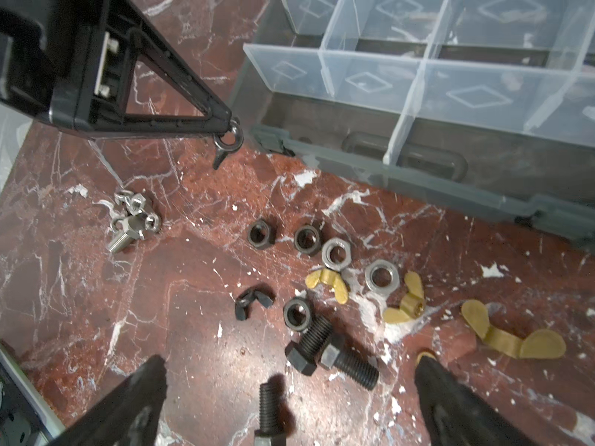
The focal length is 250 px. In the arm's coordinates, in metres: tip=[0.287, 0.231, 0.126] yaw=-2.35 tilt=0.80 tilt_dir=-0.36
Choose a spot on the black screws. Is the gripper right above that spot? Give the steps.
Black screws: at (329, 355)
Going straight down, the gripper lands at: (339, 329)
Error right in the image ≈ -0.005 m
Error up in the image ≈ -0.015 m
Image right, in the arm's axes = (cos(yaw), sin(yaw)) = (cos(-2.35), sin(-2.35)) = (-0.703, -0.711)
Image up, in the arm's axes = (-sin(yaw), cos(yaw)) = (0.711, -0.703)
Move = error right · image right + error up · image up = -0.005 · (-0.703, -0.711) + (-0.015) · (0.711, -0.703) = (-0.007, 0.014) m
Target = tip + move = (0.287, 0.231) + (-0.007, 0.014) = (0.280, 0.245) m
Length of the move = √((-0.007)² + 0.014²) = 0.016 m
Lined up (within 0.02 m)? 0.016 < 0.02, so yes
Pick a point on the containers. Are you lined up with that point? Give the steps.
Containers: at (364, 77)
Going straight down, the gripper lands at: (339, 329)
Error right in the image ≈ 0.035 m
Error up in the image ≈ 0.172 m
Image right, in the arm's axes = (cos(yaw), sin(yaw)) = (cos(-2.35), sin(-2.35)) = (-0.703, -0.711)
Image up, in the arm's axes = (-sin(yaw), cos(yaw)) = (0.711, -0.703)
Move = error right · image right + error up · image up = 0.035 · (-0.703, -0.711) + 0.172 · (0.711, -0.703) = (0.098, -0.146) m
Target = tip + move = (0.287, 0.231) + (0.098, -0.146) = (0.385, 0.085) m
Length of the move = √(0.098² + (-0.146)²) = 0.176 m
Lined up (within 0.02 m)? 0.176 ≥ 0.02, so no
